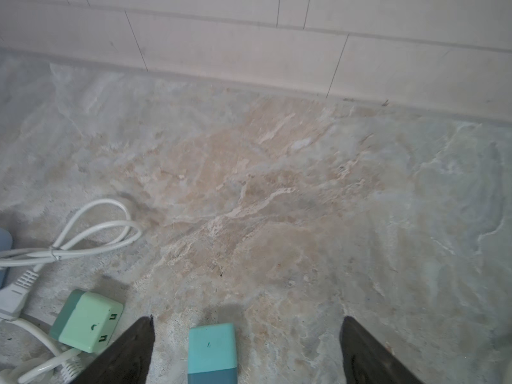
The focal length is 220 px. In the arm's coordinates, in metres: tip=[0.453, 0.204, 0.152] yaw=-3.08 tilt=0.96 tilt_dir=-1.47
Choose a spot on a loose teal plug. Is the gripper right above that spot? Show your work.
Loose teal plug: at (211, 349)
Going straight down, the gripper lands at: (245, 330)
Offset right in the image ≈ -0.029 m
Offset up in the image ≈ -0.012 m
Image right, in the arm's axes = (cos(yaw), sin(yaw)) = (cos(-3.08), sin(-3.08)) = (-0.998, -0.062)
Image up, in the arm's axes = (-sin(yaw), cos(yaw)) = (0.062, -0.998)
Move = offset right × image right + offset up × image up = -0.029 × (-0.998, -0.062) + (-0.012) × (0.062, -0.998) = (0.028, 0.014) m
Goal = tip + move = (0.453, 0.204) + (0.028, 0.014) = (0.481, 0.218) m
Distance to move = √(0.028² + 0.014²) = 0.031 m
Lined up (within 0.02 m)? 0.031 ≥ 0.02, so no
